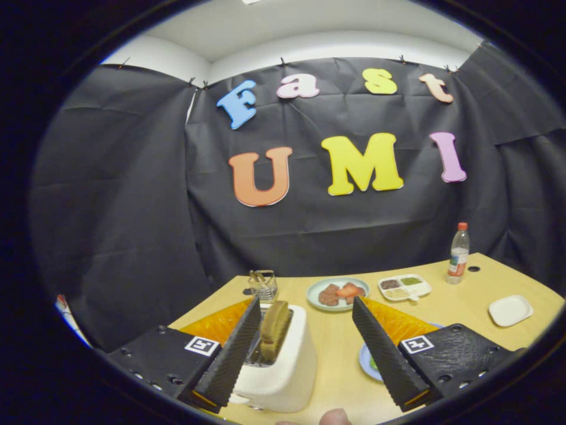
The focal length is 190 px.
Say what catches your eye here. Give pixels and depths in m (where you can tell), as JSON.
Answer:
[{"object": "pale green plate", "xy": [337, 293], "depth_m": 0.527}, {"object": "plastic bottle", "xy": [458, 254], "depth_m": 0.372}, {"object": "wire rack", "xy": [263, 284]}, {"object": "small white dish", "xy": [510, 310]}, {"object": "blue plate", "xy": [367, 361]}, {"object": "white toaster", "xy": [283, 369]}]

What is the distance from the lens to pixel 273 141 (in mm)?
879

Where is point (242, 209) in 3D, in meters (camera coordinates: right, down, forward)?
(-0.196, -0.015, 0.904)

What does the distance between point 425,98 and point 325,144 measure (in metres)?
0.722

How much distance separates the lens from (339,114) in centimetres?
79.3

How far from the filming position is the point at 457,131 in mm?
595

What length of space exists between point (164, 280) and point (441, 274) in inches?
45.16

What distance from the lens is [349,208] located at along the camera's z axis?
0.809 metres

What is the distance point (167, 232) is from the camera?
76.2cm

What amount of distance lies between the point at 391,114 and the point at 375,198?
52.6 cm

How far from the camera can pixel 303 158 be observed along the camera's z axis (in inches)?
33.47

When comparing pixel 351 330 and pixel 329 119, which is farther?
pixel 329 119

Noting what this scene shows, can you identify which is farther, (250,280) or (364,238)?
(364,238)

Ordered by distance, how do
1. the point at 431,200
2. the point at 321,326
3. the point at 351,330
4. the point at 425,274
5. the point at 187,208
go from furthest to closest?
1. the point at 187,208
2. the point at 431,200
3. the point at 425,274
4. the point at 321,326
5. the point at 351,330

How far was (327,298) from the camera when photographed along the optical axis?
511 mm

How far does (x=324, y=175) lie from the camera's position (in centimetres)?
83.3

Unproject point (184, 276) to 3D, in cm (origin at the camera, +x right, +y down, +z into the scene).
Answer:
(-50.0, 35.1, 79.7)

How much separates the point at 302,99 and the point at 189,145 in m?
0.666
